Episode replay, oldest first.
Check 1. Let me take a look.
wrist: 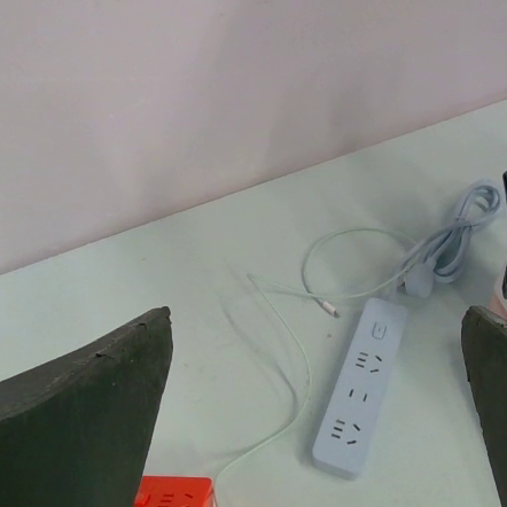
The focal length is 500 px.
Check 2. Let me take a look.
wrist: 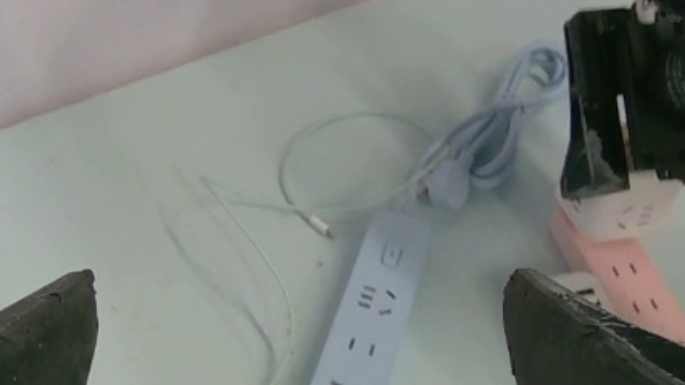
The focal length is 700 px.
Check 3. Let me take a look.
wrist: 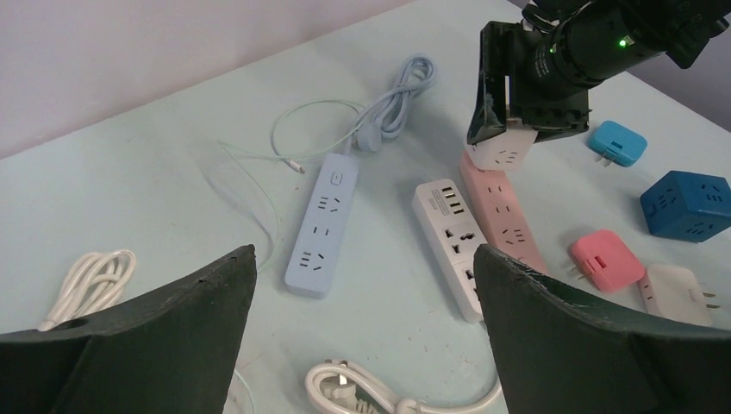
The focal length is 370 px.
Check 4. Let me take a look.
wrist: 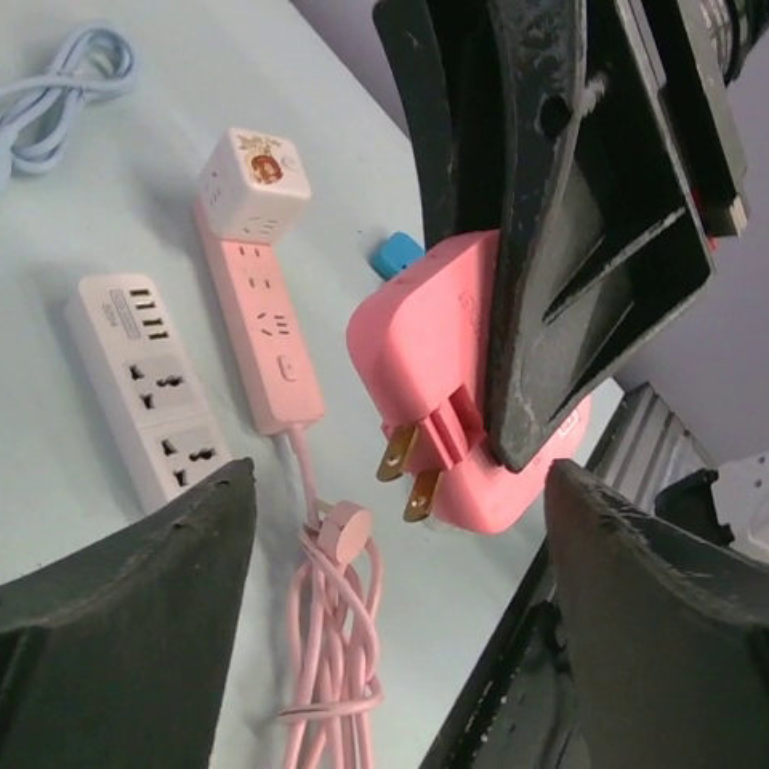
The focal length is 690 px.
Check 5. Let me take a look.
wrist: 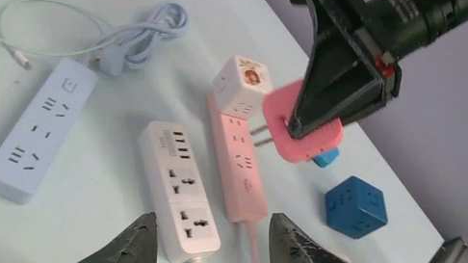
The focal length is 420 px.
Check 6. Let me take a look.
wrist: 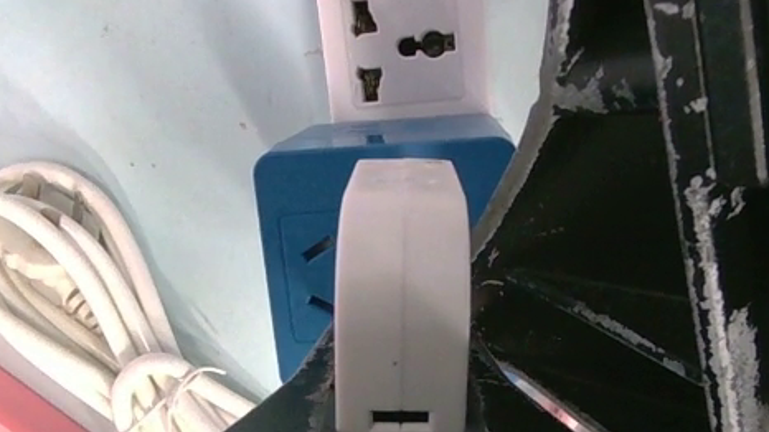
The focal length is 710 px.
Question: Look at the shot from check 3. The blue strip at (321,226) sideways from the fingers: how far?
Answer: Left by 4.8 cm.

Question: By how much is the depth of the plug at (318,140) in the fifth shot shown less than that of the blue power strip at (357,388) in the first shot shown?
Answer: 10.6 cm.

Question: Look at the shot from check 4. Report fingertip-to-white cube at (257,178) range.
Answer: Approx. 36.1 cm.

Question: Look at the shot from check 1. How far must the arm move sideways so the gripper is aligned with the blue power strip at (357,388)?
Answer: Right by 3.4 cm.

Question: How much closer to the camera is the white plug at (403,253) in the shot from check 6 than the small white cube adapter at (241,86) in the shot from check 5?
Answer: 41.0 cm.

